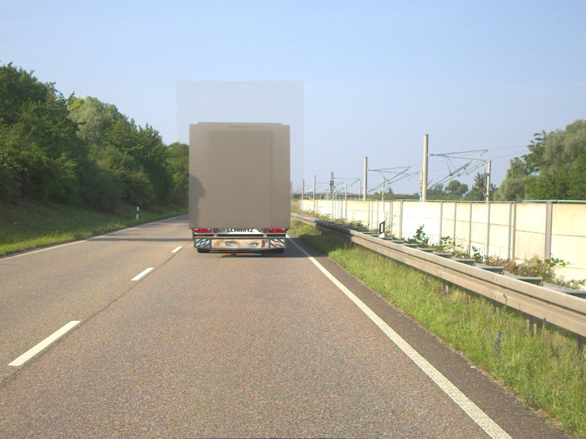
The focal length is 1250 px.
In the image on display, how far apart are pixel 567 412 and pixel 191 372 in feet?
12.0

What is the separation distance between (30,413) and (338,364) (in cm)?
344

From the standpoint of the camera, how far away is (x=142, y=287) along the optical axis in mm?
20716

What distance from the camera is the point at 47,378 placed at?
1032 centimetres

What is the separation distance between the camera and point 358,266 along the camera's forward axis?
25.8 meters

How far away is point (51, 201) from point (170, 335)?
5458 centimetres

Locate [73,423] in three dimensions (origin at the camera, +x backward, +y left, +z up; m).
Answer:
(-8.30, 1.45, -1.35)

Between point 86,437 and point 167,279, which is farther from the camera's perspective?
point 167,279

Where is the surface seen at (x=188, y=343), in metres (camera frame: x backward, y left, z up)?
(-12.89, 1.07, -1.27)

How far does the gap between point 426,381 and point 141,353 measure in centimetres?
301

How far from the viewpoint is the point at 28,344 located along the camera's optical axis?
495 inches

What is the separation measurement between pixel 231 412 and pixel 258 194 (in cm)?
2210

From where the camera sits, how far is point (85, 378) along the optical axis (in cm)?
1047

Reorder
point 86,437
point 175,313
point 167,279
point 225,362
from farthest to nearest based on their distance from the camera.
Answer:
point 167,279
point 175,313
point 225,362
point 86,437

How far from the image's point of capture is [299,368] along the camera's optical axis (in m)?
11.0

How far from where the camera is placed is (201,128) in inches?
1216

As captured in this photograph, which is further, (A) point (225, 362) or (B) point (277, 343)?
(B) point (277, 343)

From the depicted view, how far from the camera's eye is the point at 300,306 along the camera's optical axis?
57.2 ft

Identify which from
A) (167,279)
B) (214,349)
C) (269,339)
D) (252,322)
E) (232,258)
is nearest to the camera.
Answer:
(214,349)

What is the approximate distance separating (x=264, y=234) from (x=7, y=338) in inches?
725

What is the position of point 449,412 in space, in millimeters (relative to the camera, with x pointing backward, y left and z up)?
(-8939, -1111, -1360)

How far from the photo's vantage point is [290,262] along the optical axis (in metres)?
28.7

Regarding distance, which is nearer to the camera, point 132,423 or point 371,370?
point 132,423
